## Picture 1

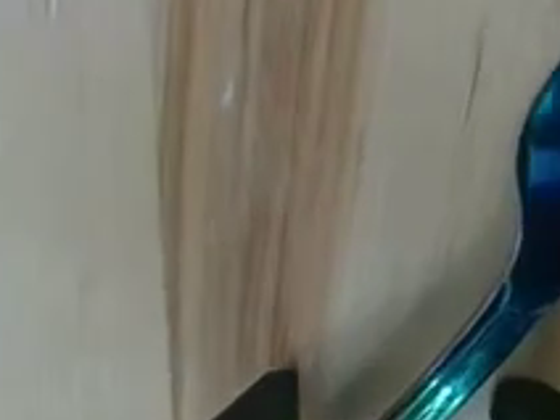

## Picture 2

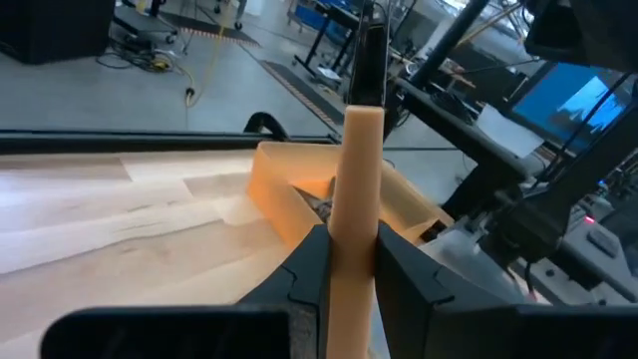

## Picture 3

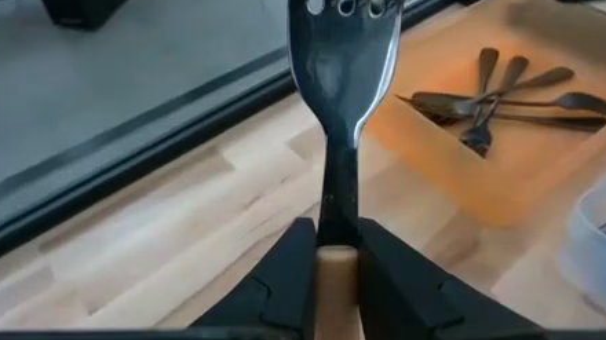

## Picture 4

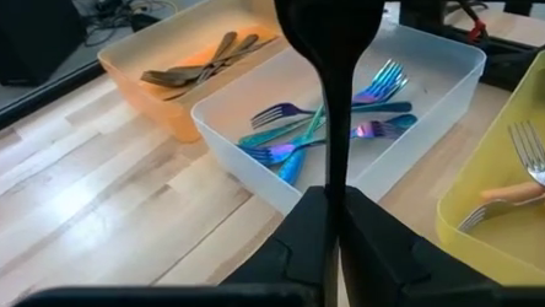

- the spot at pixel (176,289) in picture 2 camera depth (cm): 27
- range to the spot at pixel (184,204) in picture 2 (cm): 36
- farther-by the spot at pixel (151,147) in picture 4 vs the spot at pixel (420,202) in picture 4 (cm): 12
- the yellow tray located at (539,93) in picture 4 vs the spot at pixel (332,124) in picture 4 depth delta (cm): 29
